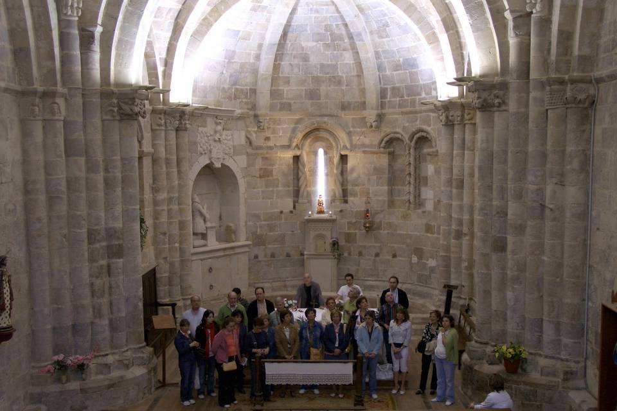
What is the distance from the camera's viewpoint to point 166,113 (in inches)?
612

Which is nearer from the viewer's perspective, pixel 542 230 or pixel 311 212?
pixel 542 230

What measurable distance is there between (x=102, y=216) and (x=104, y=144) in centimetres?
107

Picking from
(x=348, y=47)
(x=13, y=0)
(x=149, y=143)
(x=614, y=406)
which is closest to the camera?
(x=614, y=406)

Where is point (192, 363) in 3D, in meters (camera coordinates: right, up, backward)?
(-1.74, -2.38, -11.34)

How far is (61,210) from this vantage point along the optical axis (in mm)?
10781

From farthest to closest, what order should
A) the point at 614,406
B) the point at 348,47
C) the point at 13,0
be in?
the point at 348,47 > the point at 13,0 > the point at 614,406

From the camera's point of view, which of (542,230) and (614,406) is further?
(542,230)

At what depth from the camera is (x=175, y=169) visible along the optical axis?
15844 mm

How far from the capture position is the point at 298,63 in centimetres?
1834

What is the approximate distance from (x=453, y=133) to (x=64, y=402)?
9.13m

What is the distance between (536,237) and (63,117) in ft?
22.5

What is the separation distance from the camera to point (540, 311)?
10641 mm

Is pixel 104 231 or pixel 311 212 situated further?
pixel 311 212

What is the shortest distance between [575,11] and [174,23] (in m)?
8.18

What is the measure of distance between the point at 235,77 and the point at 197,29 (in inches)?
88.1

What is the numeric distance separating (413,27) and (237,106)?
180 inches

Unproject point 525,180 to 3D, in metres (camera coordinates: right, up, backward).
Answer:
(3.08, 0.36, -10.73)

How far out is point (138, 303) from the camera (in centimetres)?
1174

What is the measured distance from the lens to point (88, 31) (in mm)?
10922

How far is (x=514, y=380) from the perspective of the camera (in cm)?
1054

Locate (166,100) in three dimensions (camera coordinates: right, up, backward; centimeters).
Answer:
(-293, 217, -1562)

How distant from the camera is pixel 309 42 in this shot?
59.6 ft
